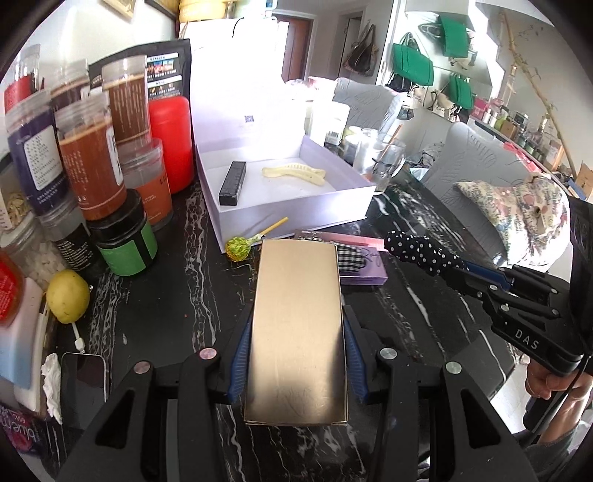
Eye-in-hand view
In terms of distance to the camera, between pixel (261, 119) and the red canister at (171, 145) the larger belongs to pixel (261, 119).
In terms of distance to the camera, between the lollipop at (239, 247) and the gold box at (298, 326) the larger belongs to the lollipop.
In terms of distance to the camera, between pixel (369, 425) and pixel (326, 423) the larger belongs to pixel (369, 425).
In terms of distance to the camera, between pixel (206, 158) and pixel (420, 326) the larger belongs to pixel (206, 158).
In terms of distance to the camera, between pixel (353, 316) and pixel (393, 323) the larger belongs to pixel (393, 323).
The 3D distance between pixel (261, 119) and the lollipop at (239, 247) comes to 30.5 centimetres.
